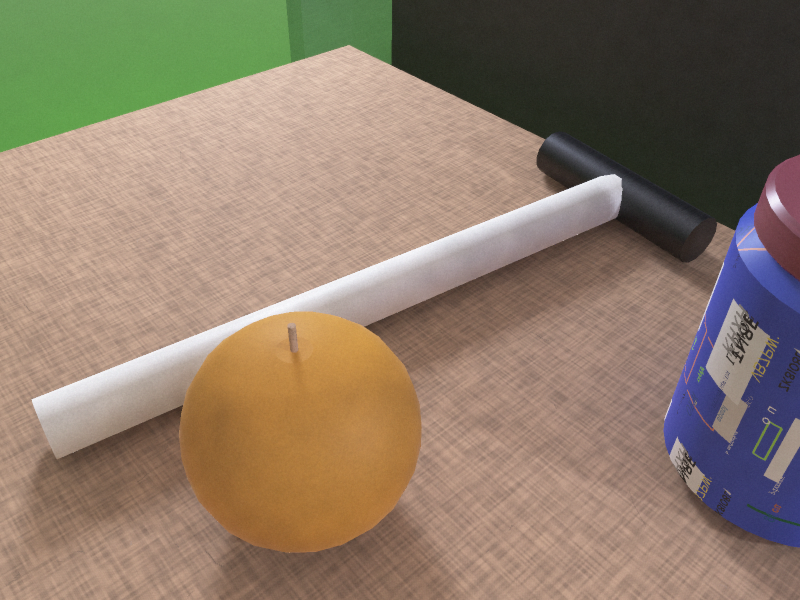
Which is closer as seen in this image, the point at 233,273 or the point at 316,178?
the point at 233,273

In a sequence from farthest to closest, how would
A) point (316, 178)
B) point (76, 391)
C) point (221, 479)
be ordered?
point (316, 178) > point (76, 391) > point (221, 479)

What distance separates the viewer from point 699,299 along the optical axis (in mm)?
363

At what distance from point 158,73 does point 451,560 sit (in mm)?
2108

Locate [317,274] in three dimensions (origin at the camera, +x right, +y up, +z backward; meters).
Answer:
(-0.042, 0.013, -0.374)

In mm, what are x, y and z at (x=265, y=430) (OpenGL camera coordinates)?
(-39, -38, -211)

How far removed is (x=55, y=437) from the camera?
0.269m

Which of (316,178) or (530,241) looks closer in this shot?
(530,241)

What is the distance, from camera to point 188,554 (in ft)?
0.834

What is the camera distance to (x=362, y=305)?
1.070ft

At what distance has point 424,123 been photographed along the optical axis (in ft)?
1.648

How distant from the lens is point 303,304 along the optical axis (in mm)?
317

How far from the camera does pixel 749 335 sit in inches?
8.83

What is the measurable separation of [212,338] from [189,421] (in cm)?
7.8

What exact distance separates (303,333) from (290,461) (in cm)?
4.2

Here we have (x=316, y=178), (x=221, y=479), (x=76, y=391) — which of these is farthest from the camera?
(x=316, y=178)

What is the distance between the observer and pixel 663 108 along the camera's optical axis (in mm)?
475

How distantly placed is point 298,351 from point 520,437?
0.114 m

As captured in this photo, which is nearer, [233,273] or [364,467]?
[364,467]

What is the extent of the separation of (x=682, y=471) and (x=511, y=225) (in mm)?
147

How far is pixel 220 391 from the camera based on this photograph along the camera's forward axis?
0.221 meters

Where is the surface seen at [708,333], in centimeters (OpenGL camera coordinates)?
(10.5, -1.1, -24.8)
